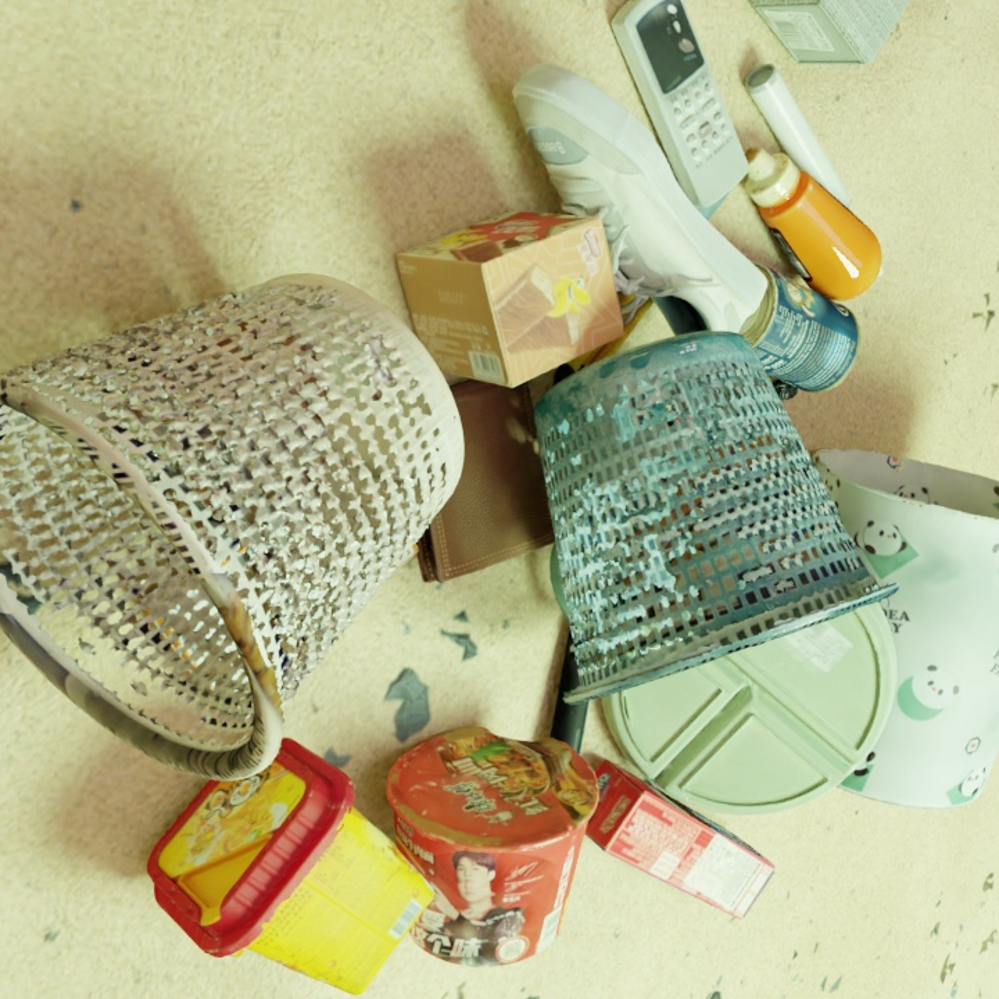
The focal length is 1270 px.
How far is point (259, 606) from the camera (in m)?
0.741
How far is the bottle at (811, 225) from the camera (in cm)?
99.1
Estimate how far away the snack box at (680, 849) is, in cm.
102.5
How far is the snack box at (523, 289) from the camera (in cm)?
78.5
